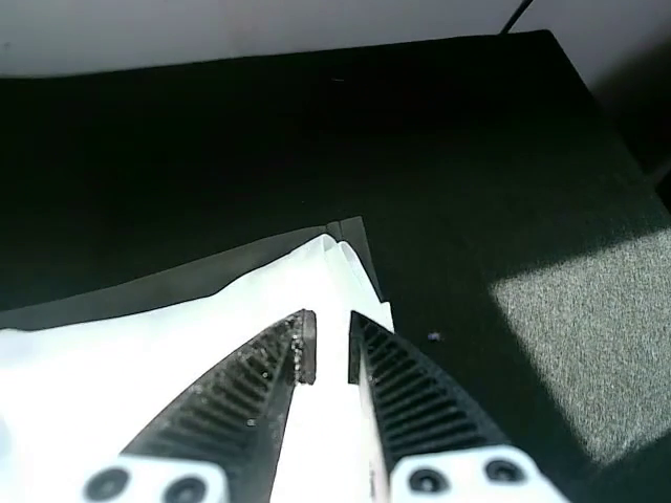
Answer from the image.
Work out how far the spot at pixel (385,141) is from the camera's viewpoint. Around 31.0 cm
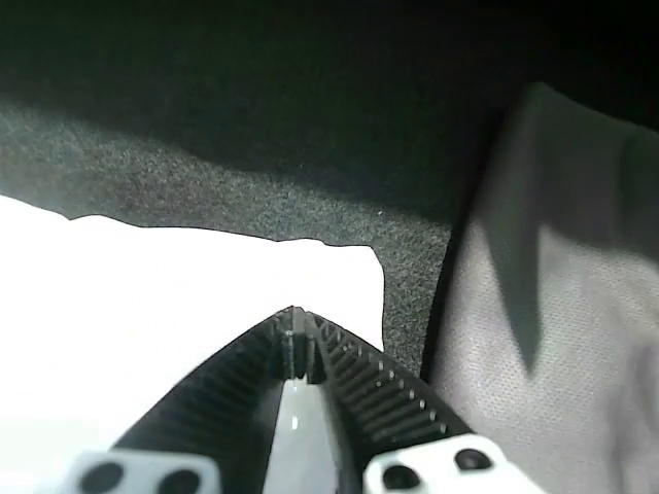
Work out how far the spot at pixel (547,409) is from the camera's viewpoint. Around 15.7 cm
